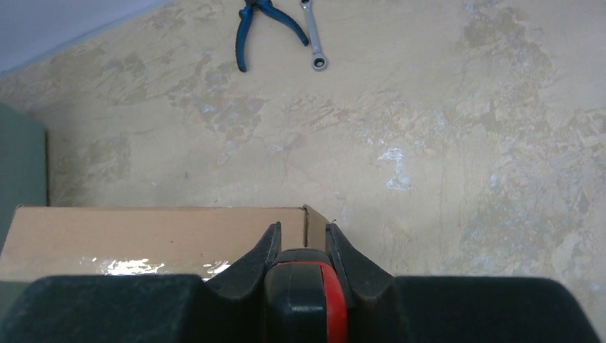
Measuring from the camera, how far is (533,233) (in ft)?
1.172

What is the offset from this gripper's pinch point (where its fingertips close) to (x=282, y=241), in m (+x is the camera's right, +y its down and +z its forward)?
(-0.017, 0.021, 0.073)

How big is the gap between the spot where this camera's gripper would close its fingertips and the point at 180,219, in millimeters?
130

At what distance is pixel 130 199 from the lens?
0.459m

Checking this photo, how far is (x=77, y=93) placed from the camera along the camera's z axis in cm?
53.2

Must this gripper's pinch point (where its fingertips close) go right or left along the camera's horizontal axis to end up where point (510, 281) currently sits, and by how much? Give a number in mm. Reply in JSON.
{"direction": "right", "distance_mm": 24}

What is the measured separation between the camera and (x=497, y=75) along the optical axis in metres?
0.413

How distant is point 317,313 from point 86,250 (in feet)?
0.803

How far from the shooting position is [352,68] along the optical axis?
45.2 cm

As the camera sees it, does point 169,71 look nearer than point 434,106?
No

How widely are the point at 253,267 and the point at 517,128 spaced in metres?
0.417

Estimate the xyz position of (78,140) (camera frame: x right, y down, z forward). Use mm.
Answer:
(-378, -58, 505)

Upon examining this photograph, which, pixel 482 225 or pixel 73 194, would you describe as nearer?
pixel 482 225

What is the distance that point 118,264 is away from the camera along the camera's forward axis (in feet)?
0.771

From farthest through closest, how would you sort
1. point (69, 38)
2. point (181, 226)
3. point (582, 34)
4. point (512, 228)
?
1. point (69, 38)
2. point (582, 34)
3. point (512, 228)
4. point (181, 226)

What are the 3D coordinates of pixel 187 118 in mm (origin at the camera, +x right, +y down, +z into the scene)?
(-188, -88, 479)

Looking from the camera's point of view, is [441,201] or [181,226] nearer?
[181,226]

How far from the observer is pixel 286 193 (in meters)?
0.421

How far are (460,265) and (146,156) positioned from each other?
1.514ft

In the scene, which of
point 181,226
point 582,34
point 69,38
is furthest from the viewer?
point 69,38

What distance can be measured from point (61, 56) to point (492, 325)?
74.9 cm

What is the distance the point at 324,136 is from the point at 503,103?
238 millimetres

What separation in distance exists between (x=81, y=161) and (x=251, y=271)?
1.747 ft

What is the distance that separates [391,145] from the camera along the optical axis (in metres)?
0.413

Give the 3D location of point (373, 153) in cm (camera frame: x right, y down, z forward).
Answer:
(8.6, -2.9, 41.4)

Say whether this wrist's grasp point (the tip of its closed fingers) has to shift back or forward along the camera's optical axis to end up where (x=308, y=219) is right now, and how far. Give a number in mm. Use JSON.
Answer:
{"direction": "forward", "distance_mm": 78}

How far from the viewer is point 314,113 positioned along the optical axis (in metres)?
0.444
